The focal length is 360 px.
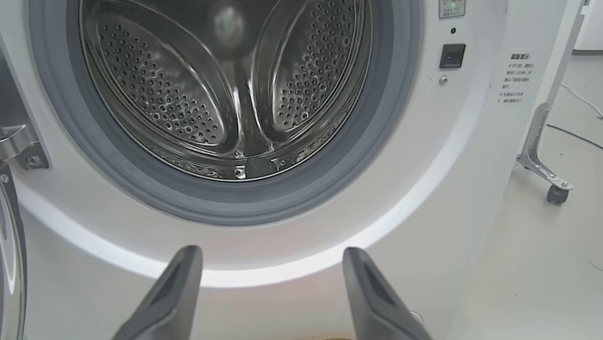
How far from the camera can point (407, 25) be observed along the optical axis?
31.6 centimetres

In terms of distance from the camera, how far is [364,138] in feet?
1.185

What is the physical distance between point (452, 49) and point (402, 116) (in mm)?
72

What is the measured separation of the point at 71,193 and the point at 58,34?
5.76 inches

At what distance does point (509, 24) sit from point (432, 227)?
0.701ft

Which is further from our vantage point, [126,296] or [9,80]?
[126,296]

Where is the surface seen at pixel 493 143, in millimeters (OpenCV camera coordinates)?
(192, -26, 371)

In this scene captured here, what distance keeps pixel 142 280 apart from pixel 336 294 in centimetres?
22.9

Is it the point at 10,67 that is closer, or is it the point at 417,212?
the point at 10,67

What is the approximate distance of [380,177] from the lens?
1.273 feet

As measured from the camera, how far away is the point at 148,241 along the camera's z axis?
0.373 m

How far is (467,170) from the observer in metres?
0.381

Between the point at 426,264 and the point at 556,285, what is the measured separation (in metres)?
0.464

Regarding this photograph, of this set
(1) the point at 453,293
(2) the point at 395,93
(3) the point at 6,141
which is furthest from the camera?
(1) the point at 453,293

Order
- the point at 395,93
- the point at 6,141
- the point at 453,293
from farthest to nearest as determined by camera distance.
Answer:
the point at 453,293 → the point at 395,93 → the point at 6,141

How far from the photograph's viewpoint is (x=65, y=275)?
0.352 m

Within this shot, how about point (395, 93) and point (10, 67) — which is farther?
point (395, 93)

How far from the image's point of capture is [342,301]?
0.443 metres

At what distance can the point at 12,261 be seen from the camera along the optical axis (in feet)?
0.551

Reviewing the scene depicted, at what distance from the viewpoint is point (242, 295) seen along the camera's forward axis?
16.03 inches

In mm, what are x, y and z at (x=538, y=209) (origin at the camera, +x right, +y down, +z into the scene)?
(625, 107, 964)

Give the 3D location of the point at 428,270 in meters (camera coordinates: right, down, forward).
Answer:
(0.158, 0.126, 0.445)

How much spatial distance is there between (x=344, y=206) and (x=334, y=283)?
0.324ft
